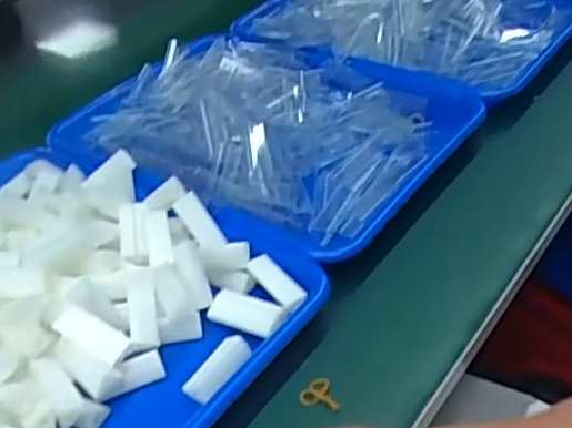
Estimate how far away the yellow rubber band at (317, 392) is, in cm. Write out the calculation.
Opposite edges: (299, 401), (339, 402)
Physical size ≈ 2.3 cm
Size in the image = sqrt((339 - 299)^2 + (402 - 401)^2) = 40 px
Focal length ≈ 700 px
Depth = focal length * physical size / size in the image = 700 * 2.3 / 40 = 40.2 cm
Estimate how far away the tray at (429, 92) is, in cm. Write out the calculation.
Opposite edges: (48, 144), (484, 106)
Physical size ≈ 37.6 cm
Size in the image = sqrt((484 - 48)^2 + (144 - 106)^2) = 438 px
Depth = focal length * physical size / size in the image = 700 * 37.6 / 438 = 60.1 cm
